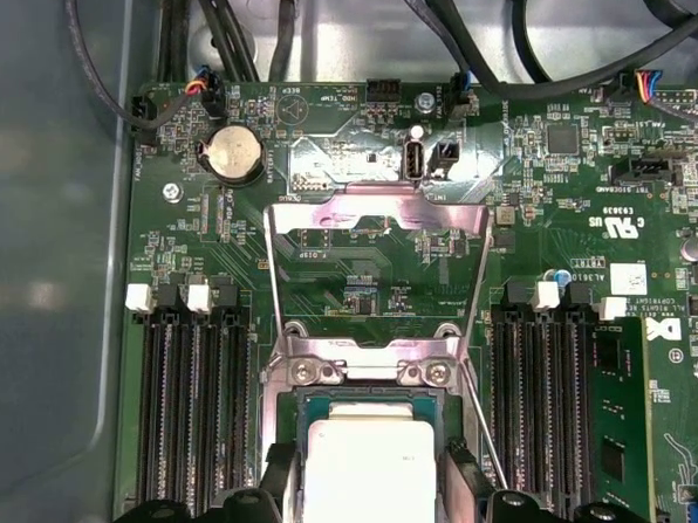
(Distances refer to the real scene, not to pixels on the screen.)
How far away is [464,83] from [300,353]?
0.358ft

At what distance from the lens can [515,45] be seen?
0.189 m

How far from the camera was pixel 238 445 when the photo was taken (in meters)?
0.161

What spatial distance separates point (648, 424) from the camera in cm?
13.2

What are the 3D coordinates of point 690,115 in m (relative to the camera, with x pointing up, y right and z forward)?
(0.055, 0.127, 0.174)

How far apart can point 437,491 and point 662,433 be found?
8.3 centimetres

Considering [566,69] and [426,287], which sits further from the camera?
[566,69]

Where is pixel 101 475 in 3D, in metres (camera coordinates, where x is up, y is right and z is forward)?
(-0.073, -0.085, 0.155)

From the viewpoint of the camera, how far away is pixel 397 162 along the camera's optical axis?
6.90 inches

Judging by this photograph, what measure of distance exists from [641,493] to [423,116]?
142 millimetres

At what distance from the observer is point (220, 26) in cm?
19.1

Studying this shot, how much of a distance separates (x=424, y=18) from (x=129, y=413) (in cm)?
16.0

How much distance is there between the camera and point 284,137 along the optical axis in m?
0.177

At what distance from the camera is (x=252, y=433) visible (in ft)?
0.532

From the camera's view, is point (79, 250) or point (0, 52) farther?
point (79, 250)

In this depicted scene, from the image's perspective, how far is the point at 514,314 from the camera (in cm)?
15.7

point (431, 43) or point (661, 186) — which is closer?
point (661, 186)

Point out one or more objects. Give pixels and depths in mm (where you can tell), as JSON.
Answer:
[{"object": "round coin battery", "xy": [235, 152], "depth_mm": 170}, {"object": "cpu cover", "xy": [376, 208]}]
